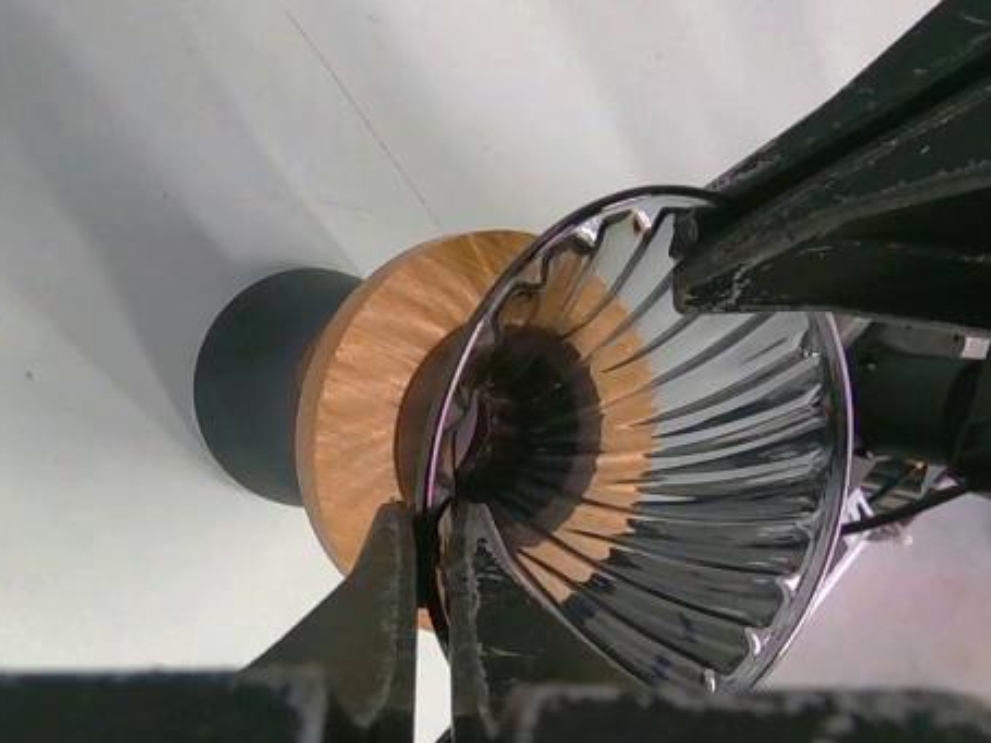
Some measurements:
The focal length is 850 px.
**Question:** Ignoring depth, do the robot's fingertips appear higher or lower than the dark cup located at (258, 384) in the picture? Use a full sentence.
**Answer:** In the picture, the robot's fingertips appear lower than the dark cup located at (258, 384).

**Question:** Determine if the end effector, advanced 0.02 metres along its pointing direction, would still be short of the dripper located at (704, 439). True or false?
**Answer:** true

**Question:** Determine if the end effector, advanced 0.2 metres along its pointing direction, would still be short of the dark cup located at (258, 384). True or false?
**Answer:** false

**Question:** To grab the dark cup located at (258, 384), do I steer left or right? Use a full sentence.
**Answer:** For alignment with the dark cup located at (258, 384), the direction of travel is left.

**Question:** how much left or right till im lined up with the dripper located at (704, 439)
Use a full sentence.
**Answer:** The horizontal offset in the image from the tool tip to the dripper located at (704, 439) is 0.06 metres right.

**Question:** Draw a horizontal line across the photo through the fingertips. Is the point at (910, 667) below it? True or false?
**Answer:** True.

